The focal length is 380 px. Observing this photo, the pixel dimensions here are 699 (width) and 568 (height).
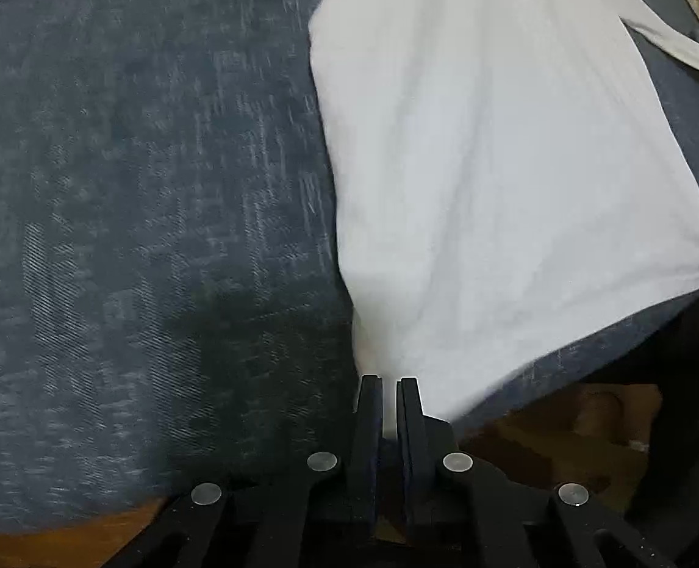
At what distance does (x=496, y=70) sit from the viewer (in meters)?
0.248

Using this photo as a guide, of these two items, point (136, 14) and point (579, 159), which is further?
point (579, 159)

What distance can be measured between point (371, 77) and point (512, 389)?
214mm

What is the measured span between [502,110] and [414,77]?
0.258ft

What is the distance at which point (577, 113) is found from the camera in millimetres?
274

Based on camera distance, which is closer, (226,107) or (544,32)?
(226,107)

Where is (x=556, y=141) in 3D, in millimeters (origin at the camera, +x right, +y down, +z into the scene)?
(168, -120, 262)

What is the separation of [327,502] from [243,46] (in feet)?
0.804

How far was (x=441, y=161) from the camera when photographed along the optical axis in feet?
0.723

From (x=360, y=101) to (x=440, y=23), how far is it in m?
0.108

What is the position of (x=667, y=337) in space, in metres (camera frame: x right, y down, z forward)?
(0.416, 0.070, 0.363)

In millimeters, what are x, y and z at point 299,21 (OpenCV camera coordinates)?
(-39, -180, 213)

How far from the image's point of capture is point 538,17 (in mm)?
278

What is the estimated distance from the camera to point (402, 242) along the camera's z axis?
0.676 feet

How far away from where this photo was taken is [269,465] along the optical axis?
16.8 cm

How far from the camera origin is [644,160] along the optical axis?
29.2 cm

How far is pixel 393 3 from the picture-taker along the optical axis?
8.68 inches

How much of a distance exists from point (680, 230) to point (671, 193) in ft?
0.142

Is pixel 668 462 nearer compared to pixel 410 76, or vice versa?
pixel 410 76

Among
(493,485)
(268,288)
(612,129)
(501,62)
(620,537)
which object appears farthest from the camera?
(612,129)

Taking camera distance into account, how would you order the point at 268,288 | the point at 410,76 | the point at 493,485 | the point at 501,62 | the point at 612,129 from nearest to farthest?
the point at 493,485 < the point at 268,288 < the point at 410,76 < the point at 501,62 < the point at 612,129

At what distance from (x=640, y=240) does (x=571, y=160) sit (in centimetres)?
10.6

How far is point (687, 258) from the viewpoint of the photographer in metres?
0.290
